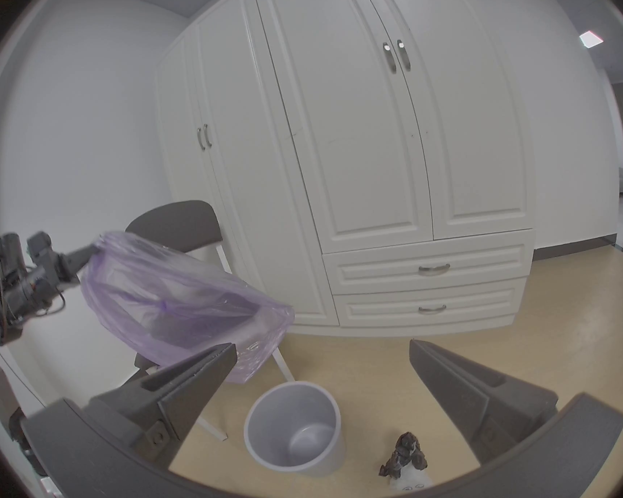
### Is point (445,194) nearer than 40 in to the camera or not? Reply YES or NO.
YES.

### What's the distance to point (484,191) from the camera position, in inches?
17.2 in.

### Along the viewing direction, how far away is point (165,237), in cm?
62.4 cm.

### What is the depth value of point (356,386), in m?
0.584 m.

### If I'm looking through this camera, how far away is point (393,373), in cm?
58.6 cm.

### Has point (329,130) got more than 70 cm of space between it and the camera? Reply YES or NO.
NO.

